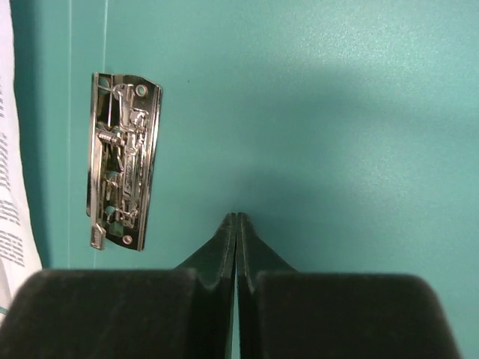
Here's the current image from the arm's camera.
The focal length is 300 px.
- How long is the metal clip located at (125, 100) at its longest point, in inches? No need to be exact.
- ~4 in
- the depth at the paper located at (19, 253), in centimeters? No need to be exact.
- ~21 cm
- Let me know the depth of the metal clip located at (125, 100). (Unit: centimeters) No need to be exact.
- ~15 cm
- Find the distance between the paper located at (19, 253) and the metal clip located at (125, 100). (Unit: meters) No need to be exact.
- ~0.15 m
